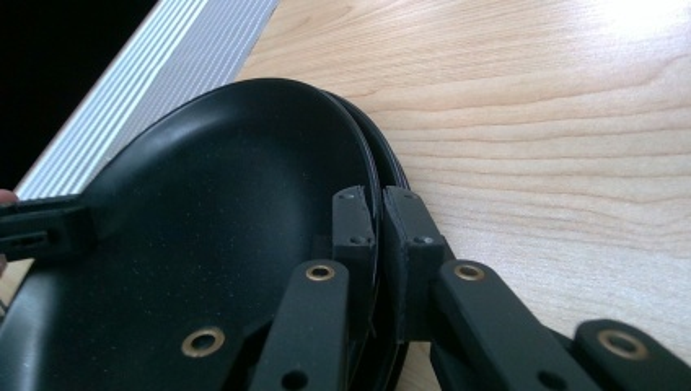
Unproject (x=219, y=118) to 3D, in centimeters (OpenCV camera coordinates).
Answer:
(-7.5, -4.6, 21.1)

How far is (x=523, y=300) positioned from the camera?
0.402 feet

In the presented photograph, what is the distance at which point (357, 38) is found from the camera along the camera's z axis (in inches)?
9.78

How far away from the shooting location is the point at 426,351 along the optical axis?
4.91 inches

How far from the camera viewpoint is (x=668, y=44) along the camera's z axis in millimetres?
143

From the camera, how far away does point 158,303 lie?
0.590ft

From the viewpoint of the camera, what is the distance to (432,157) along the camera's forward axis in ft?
0.558

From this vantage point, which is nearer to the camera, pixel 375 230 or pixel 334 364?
pixel 334 364

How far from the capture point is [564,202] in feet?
0.433

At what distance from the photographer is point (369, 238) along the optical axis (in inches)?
3.14

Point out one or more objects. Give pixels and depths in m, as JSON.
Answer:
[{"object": "pan", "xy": [204, 245], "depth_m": 0.190}]

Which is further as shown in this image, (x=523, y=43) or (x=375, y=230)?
(x=523, y=43)

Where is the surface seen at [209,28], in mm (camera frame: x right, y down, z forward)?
(-152, -187, 395)

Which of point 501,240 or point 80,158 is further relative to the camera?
point 80,158

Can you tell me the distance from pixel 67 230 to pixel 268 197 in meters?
0.112

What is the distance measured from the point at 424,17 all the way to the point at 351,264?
202 millimetres

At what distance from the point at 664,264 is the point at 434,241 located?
0.290 ft

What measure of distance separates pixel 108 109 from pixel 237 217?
34.5 centimetres
